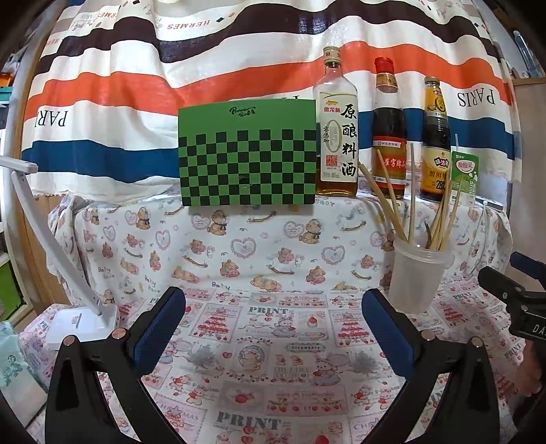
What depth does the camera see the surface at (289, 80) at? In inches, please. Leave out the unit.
12.9

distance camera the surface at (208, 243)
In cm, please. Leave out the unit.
30.2

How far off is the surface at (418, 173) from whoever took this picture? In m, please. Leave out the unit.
0.320

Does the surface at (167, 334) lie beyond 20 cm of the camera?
No.

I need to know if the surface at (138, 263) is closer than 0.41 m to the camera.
Yes.

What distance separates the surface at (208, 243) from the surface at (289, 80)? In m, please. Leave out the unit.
0.331

